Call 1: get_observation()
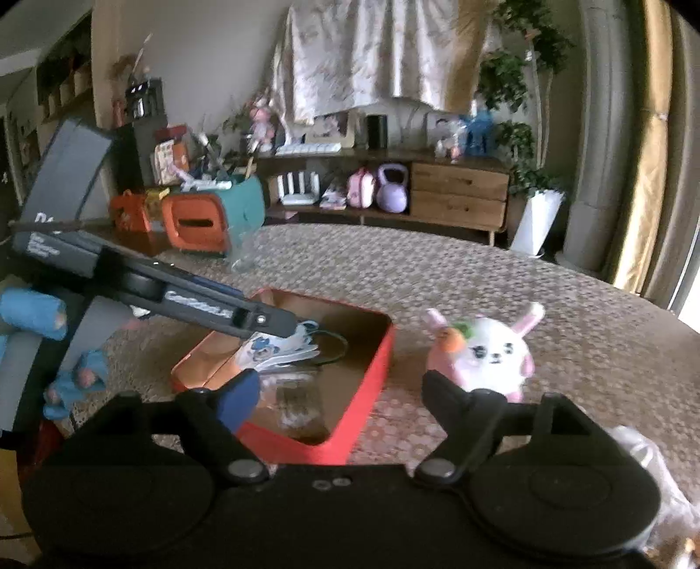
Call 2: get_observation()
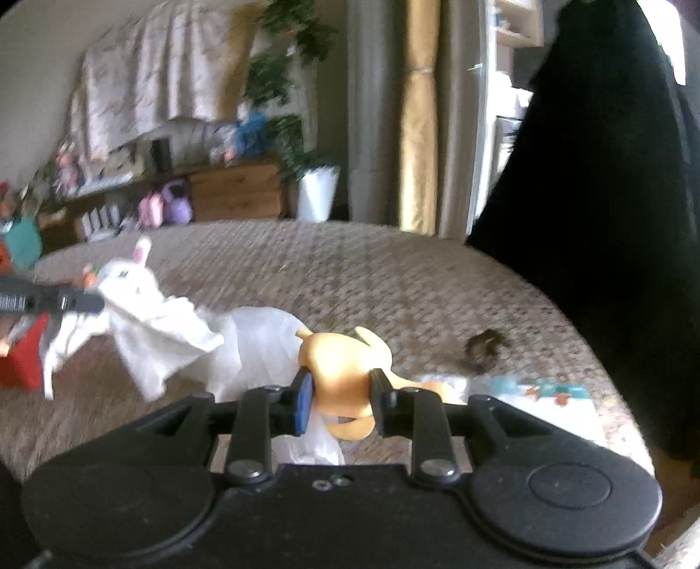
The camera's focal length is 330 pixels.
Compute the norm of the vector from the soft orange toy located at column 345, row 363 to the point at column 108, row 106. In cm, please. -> roughly 228.2 cm
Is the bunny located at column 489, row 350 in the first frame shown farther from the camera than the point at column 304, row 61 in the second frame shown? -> no
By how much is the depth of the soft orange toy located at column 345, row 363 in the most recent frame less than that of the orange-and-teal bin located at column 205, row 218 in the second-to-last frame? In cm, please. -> 46.1 cm
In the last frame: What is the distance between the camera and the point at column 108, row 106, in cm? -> roughly 136.8 cm
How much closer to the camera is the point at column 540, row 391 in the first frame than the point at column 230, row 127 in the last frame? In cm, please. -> 130.7 cm
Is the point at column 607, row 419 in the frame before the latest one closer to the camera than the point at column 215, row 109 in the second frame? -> yes
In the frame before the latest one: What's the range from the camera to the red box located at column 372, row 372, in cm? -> roughly 30.6 cm
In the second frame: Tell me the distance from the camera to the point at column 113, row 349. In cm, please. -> roughly 35.2 cm
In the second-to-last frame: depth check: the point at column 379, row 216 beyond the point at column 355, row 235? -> yes
